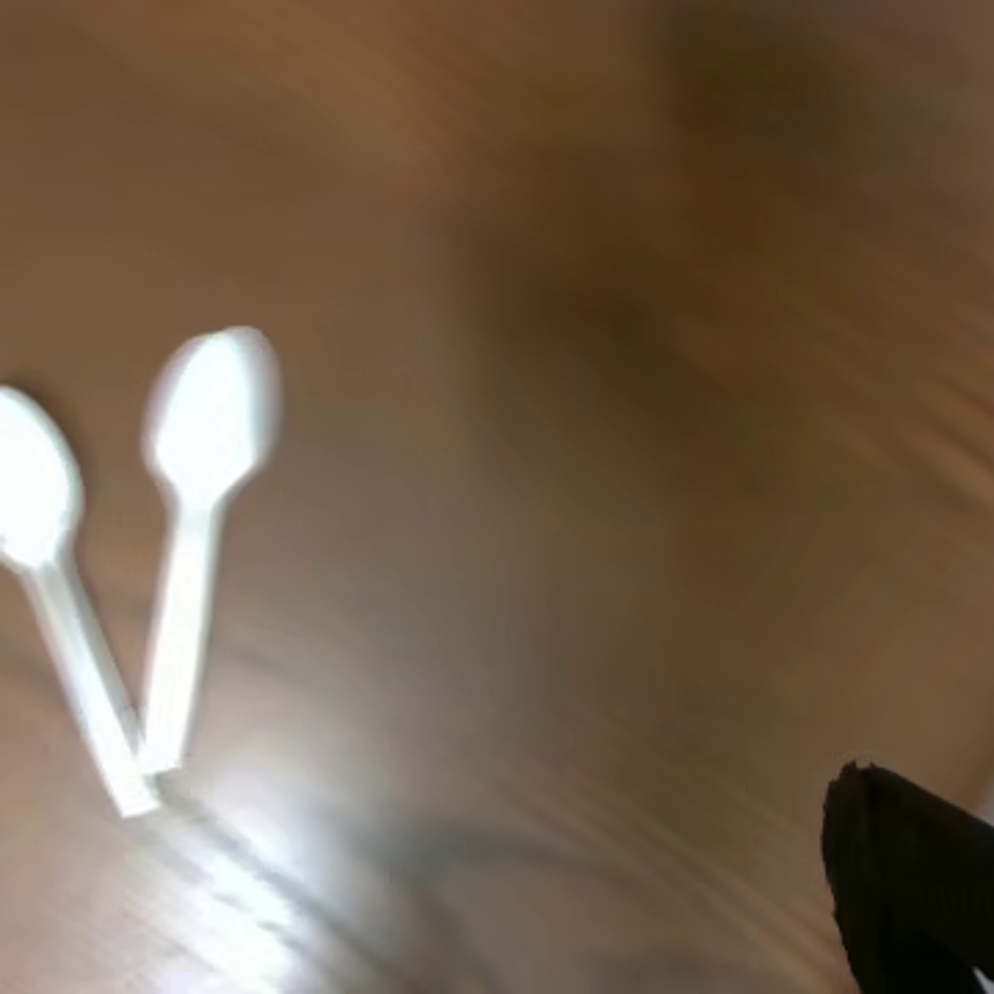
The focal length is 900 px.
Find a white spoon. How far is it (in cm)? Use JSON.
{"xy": [213, 401], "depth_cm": 34.8}
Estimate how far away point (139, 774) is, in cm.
34.4
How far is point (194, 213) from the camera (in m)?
0.351
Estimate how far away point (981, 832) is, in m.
0.075
